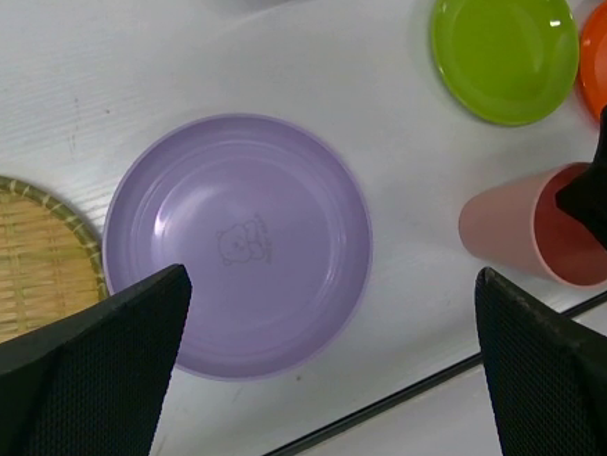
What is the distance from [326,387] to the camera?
1.474 feet

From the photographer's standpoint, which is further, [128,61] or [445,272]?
[445,272]

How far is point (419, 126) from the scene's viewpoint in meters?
0.47

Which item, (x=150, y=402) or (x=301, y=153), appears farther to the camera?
(x=301, y=153)

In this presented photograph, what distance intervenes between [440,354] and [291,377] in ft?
0.43

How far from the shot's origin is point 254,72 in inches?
17.28

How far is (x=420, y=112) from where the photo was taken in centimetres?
46.8

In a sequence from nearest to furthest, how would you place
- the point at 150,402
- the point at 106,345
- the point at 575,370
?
the point at 575,370 → the point at 106,345 → the point at 150,402

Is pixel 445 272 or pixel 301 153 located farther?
pixel 445 272

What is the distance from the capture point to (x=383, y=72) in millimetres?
461

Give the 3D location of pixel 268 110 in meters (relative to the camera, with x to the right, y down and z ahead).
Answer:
(-0.028, -0.095, 0.441)

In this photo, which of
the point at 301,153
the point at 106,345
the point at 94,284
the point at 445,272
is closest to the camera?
the point at 106,345

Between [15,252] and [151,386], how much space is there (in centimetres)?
31.2

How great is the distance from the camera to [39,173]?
408mm

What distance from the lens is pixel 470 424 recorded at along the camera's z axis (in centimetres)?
47.1

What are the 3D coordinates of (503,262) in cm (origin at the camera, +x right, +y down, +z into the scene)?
(15.8, 2.7, 41.9)

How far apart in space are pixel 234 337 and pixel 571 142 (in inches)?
14.09

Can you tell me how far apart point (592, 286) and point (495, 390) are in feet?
0.91

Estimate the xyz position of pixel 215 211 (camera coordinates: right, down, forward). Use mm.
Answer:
(-67, -13, 429)

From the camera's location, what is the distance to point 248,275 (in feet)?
1.43

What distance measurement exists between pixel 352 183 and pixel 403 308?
4.60 inches

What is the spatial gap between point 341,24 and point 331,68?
4.0cm

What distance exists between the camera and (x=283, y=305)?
440 millimetres
